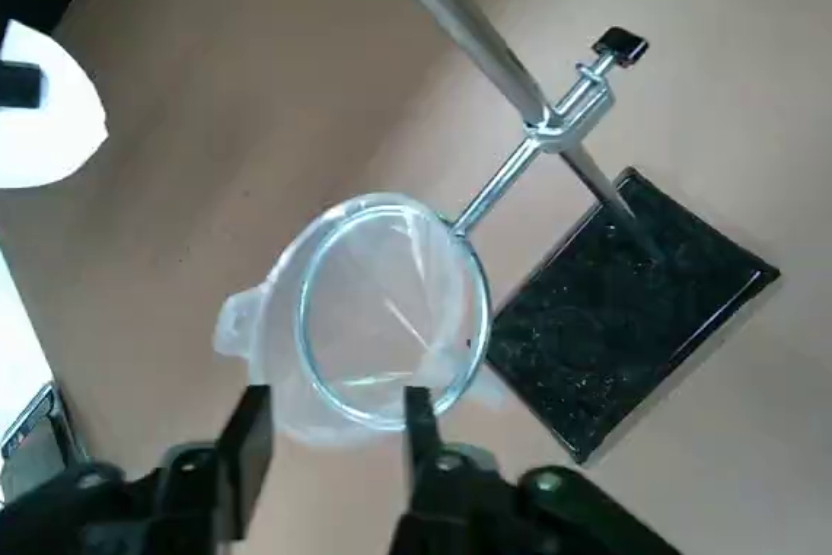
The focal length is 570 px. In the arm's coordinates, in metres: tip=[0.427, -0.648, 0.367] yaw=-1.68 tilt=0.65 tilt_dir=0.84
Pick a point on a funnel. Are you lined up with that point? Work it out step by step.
Funnel: at (283, 318)
Where the gripper would land, going straight down: (600, 381)
Offset right in the image ≈ -0.050 m
Offset up in the image ≈ 0.030 m
Image right, in the arm's axes = (cos(yaw), sin(yaw)) = (cos(-1.68), sin(-1.68)) = (-0.109, -0.994)
Image up, in the arm's axes = (-sin(yaw), cos(yaw)) = (0.994, -0.109)
Move = offset right * image right + offset up * image up = -0.050 * (-0.109, -0.994) + 0.030 * (0.994, -0.109) = (0.035, 0.046) m
Goal = tip + move = (0.427, -0.648) + (0.035, 0.046) = (0.462, -0.602) m
Distance to move = sqrt(0.035^2 + 0.046^2) = 0.058 m
Lined up (within 0.02 m)? 0.058 >= 0.02, so no
